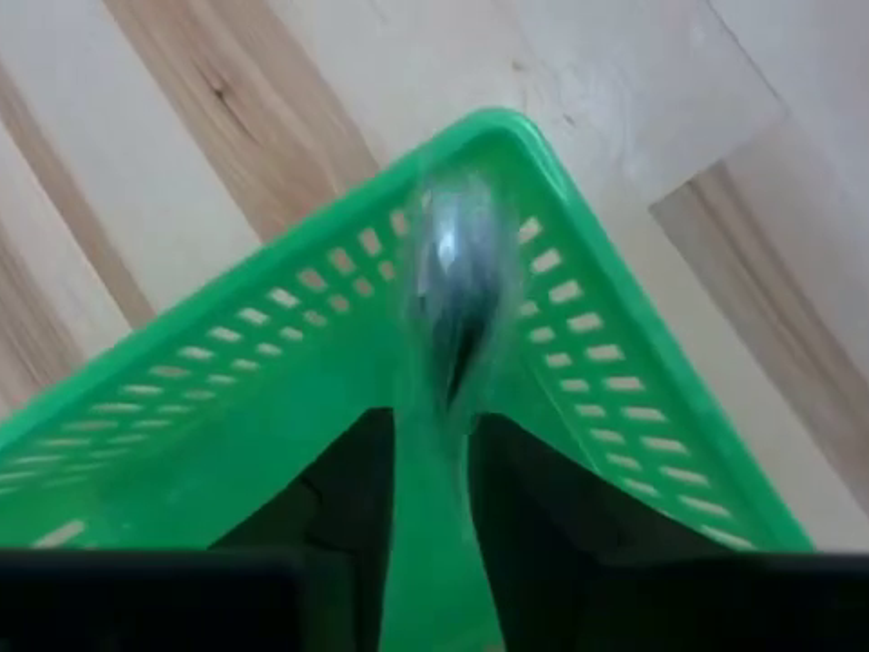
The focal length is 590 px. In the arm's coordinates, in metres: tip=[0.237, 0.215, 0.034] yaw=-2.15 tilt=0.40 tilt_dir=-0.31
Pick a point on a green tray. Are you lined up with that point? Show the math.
Green tray: at (143, 455)
Spot straight below the gripper: (436, 403)
Error right in the image ~ -0.078 m
Error up in the image ~ -0.015 m
Image right, in the arm's axes = (cos(yaw), sin(yaw)) = (cos(-2.15), sin(-2.15)) = (-0.547, -0.837)
Image up, in the arm's axes = (-sin(yaw), cos(yaw)) = (0.837, -0.547)
Move = error right * image right + error up * image up = -0.078 * (-0.547, -0.837) + (-0.015) * (0.837, -0.547) = (0.030, 0.073) m
New position = tip + move = (0.237, 0.215) + (0.030, 0.073) = (0.267, 0.288) m
Length of the move = sqrt(0.030**2 + 0.073**2) = 0.079 m
Lined up (within 0.02 m)? 0.079 >= 0.02, so no
